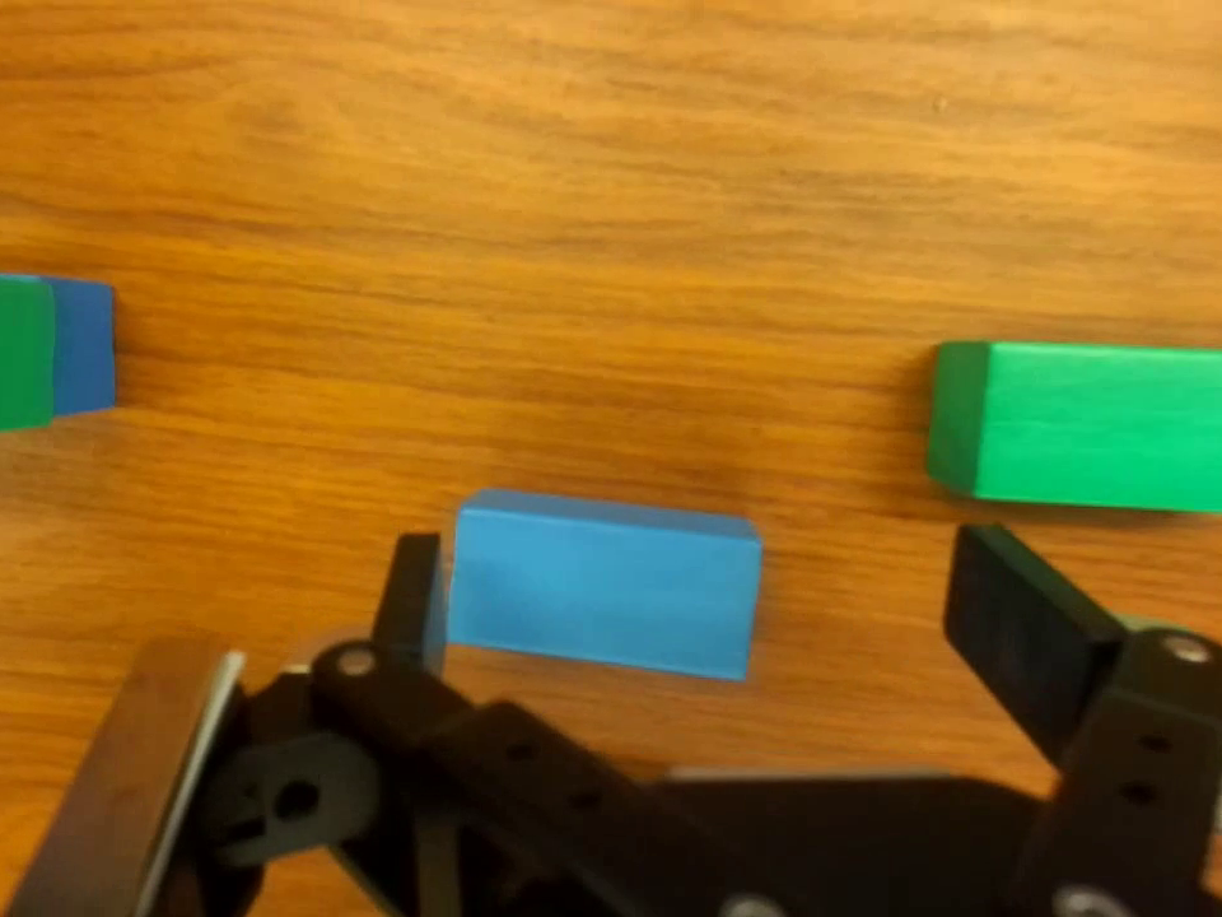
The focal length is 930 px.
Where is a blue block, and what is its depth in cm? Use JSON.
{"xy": [87, 377], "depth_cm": 21.2}
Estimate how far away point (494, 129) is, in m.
0.207
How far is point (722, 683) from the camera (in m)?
0.215
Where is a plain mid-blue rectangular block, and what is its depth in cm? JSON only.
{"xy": [596, 581], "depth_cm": 18.2}
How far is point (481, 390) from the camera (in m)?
0.214
